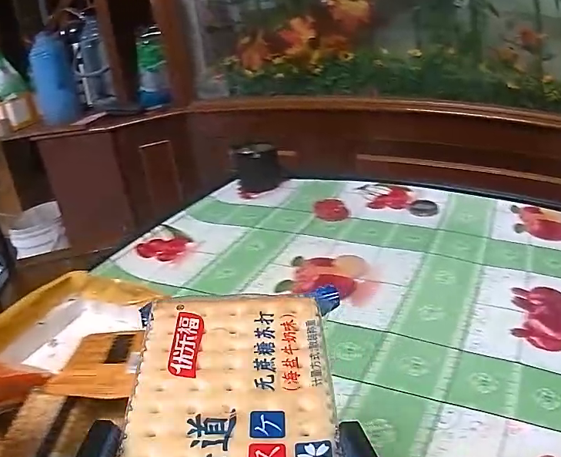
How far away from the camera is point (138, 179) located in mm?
1536

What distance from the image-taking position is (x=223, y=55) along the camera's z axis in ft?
4.73

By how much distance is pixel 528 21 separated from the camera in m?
1.03

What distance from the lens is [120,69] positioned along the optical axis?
1.51m

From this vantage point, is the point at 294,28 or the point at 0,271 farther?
the point at 294,28

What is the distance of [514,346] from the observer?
32.9 centimetres

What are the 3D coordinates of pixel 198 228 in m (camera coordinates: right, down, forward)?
(-0.098, -0.001, 0.570)

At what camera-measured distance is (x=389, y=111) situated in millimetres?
1224

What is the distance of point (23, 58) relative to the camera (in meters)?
1.89

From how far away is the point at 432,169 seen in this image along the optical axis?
123.9 centimetres

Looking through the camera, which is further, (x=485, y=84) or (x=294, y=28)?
(x=294, y=28)

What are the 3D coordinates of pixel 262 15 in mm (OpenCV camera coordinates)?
(-39, -639, 1318)

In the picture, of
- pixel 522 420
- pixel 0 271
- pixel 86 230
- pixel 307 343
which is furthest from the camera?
pixel 86 230

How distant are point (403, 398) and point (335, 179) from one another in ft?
1.36

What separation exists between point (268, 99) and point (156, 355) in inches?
51.24

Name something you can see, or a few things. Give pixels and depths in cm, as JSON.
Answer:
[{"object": "table", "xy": [479, 332], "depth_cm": 34.9}]

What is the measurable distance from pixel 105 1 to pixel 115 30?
0.376 feet

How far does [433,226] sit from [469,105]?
0.77 m
